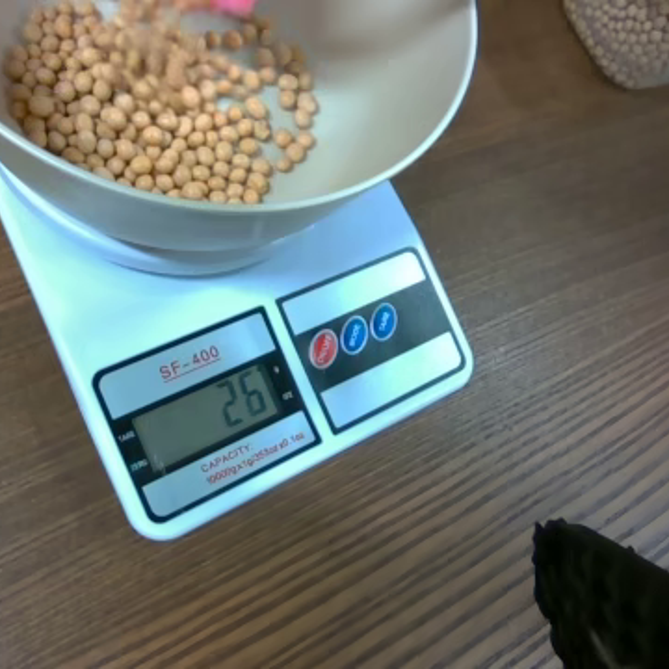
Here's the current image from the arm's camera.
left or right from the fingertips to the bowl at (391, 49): right
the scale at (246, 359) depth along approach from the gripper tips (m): 0.125
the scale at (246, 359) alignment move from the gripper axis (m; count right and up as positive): [-0.008, -0.033]
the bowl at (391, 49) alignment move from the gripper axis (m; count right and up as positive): [0.044, 0.070]
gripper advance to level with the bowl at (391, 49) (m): 0.168
